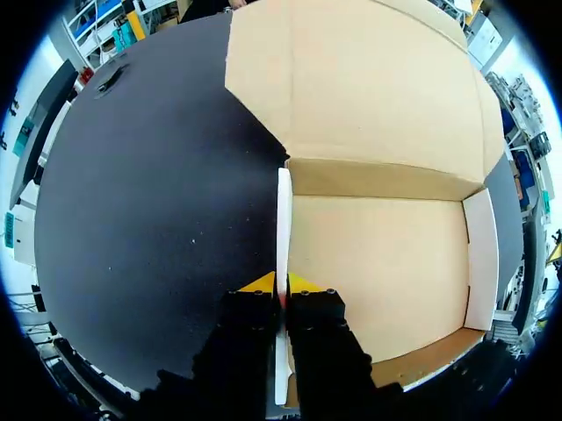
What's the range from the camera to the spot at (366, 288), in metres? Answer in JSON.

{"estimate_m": 0.106}

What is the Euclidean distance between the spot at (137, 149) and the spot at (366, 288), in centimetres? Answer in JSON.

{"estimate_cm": 23.0}

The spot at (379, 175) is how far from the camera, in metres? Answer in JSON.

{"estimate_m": 0.106}

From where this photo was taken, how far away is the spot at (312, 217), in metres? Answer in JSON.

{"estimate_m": 0.117}

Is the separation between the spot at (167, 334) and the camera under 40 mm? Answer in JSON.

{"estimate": false}

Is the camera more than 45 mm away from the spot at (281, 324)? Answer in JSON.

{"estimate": true}

